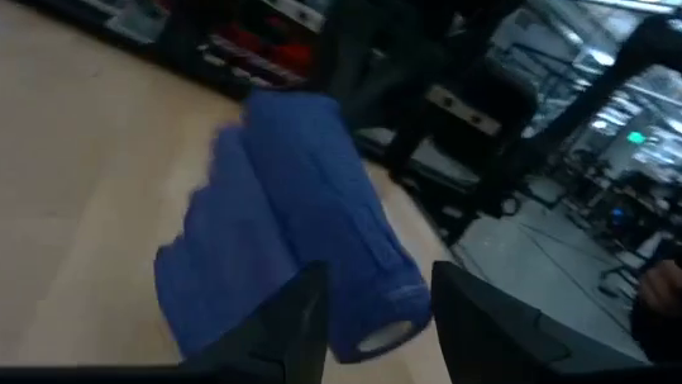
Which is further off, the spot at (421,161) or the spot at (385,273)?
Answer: the spot at (421,161)
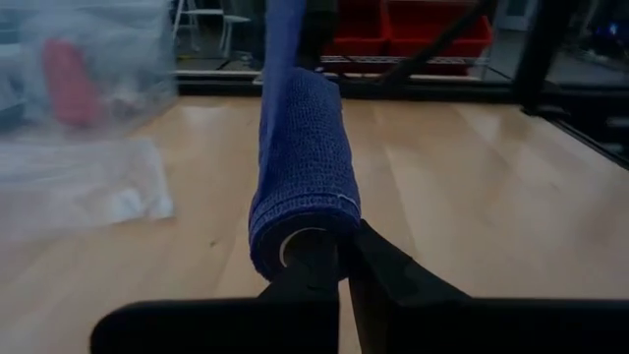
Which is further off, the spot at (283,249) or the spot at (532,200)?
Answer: the spot at (532,200)
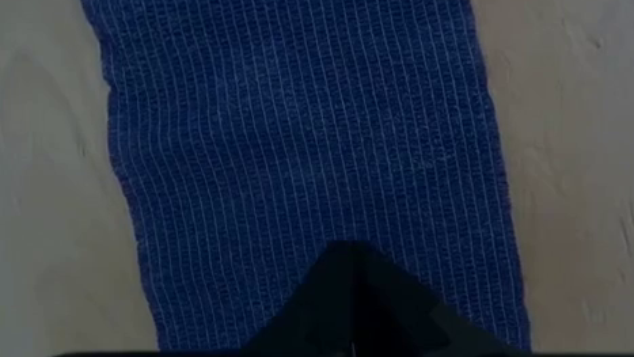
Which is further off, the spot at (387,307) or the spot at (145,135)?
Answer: the spot at (145,135)
